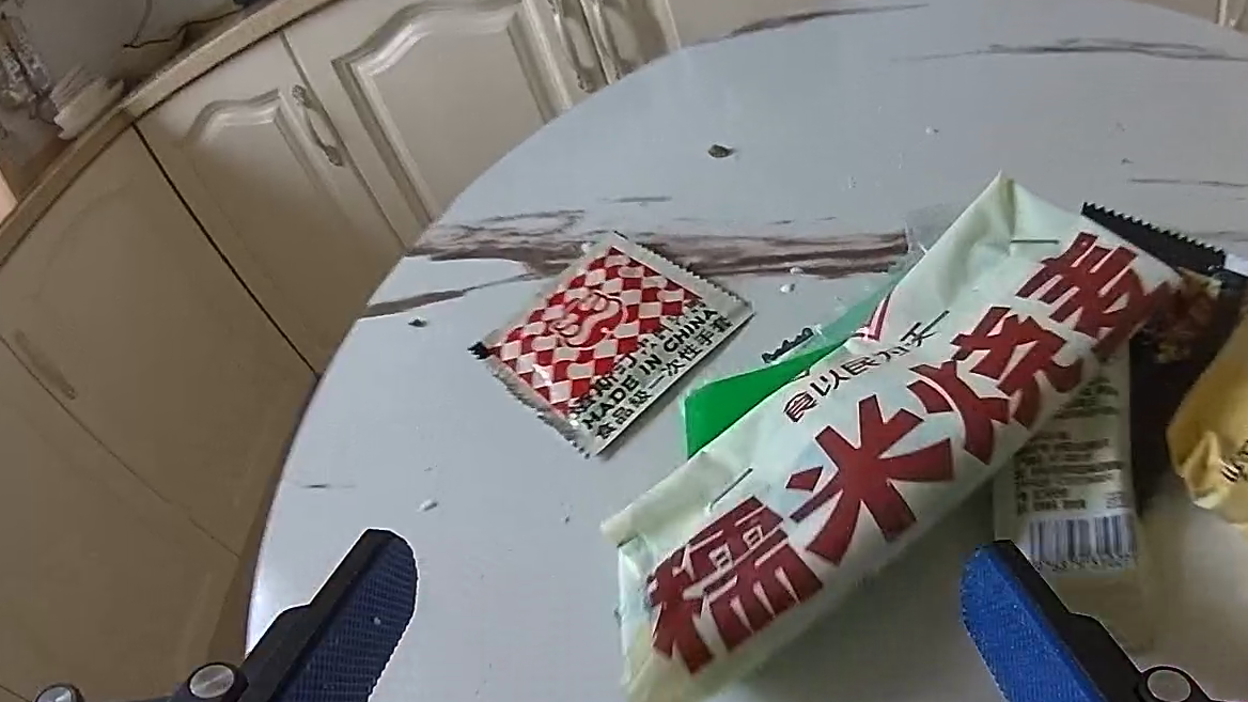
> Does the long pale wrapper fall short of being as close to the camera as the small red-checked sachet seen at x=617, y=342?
no
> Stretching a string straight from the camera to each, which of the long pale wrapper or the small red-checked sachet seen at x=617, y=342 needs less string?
the long pale wrapper
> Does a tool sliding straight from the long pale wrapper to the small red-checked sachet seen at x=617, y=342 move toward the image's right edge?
no
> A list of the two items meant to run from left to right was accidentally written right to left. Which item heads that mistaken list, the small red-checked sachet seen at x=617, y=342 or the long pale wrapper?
the long pale wrapper
